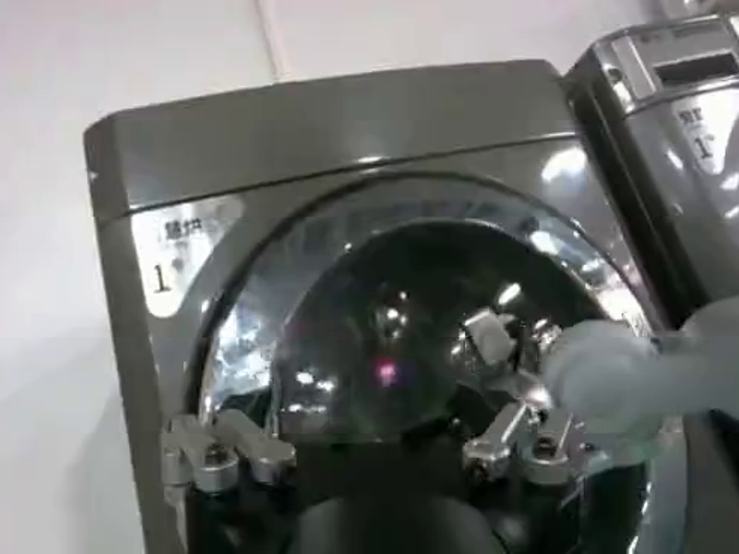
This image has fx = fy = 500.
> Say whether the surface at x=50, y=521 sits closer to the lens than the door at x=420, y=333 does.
Nope
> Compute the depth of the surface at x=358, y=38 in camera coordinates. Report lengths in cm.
139.6
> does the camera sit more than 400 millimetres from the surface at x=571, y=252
Yep
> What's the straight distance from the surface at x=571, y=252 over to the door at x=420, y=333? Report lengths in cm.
19.4
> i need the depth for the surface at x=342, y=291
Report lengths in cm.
53.3
